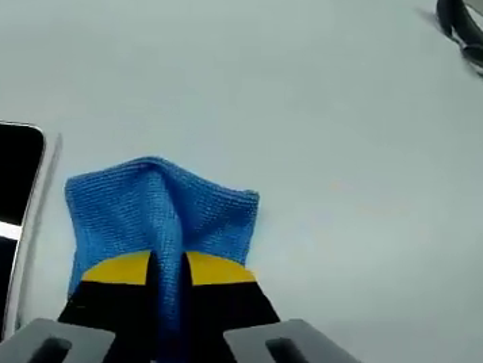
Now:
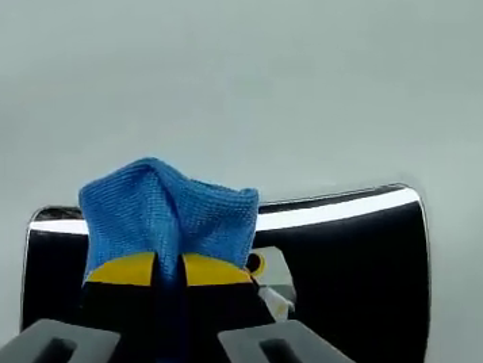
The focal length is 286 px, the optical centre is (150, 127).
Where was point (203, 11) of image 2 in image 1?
[10, 7]
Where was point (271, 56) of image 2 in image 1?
[20, 35]
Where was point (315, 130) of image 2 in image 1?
[9, 78]
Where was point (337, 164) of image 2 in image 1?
[6, 99]
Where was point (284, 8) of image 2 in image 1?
[58, 6]
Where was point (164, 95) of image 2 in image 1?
out of view
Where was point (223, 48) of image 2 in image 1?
[0, 29]
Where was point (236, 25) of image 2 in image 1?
[19, 16]
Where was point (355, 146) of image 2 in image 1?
[26, 91]
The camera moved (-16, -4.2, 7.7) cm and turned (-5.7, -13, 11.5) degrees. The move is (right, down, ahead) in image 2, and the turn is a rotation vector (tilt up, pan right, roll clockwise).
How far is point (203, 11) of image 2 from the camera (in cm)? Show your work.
In image 1: (10, 7)
Lens distortion: too large to triangulate
Estimated depth ~ 20.9 cm
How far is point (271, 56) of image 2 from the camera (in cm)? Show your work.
In image 1: (20, 35)
Lens distortion: too large to triangulate
Estimated depth ~ 17.0 cm
